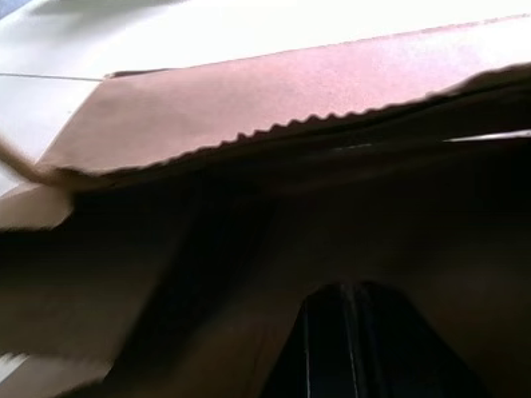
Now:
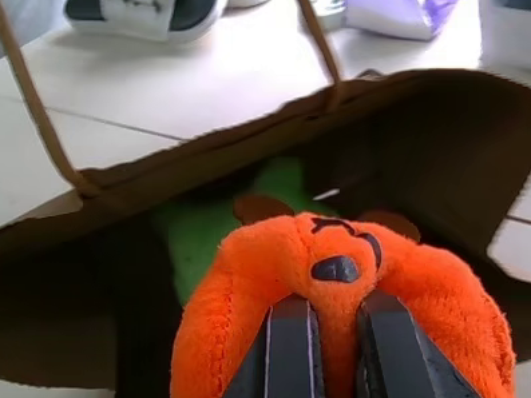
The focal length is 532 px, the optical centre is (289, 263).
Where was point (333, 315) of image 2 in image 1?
moved
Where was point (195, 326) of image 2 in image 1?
moved
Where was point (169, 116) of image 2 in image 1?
[166, 62]
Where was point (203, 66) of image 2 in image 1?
[207, 5]
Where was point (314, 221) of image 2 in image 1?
moved
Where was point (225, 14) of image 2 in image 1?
out of view
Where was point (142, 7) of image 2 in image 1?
out of view
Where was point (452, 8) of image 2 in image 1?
out of view
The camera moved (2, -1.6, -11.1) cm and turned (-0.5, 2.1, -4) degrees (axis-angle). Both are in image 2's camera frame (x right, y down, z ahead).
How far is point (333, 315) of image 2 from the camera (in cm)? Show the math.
Same point in image 1: it moved, so can't triangulate
Depth ≈ 9.5 cm
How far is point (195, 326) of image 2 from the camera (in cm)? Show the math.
Same point in image 1: it moved, so can't triangulate
Depth ≈ 10.4 cm
